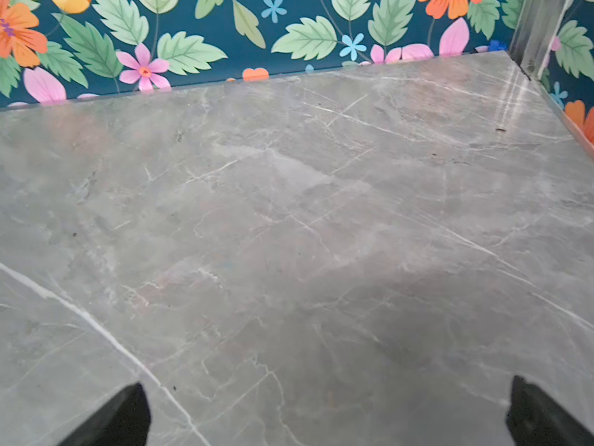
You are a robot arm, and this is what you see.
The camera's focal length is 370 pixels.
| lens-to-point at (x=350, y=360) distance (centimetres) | 23 |
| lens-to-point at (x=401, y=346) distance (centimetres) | 23 |
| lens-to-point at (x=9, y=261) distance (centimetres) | 31 |
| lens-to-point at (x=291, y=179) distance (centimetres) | 33 |
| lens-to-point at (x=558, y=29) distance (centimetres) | 39 |
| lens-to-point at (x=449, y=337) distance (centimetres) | 23 |
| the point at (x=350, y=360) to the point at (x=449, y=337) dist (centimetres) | 6 |
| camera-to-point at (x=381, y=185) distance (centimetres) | 31 |
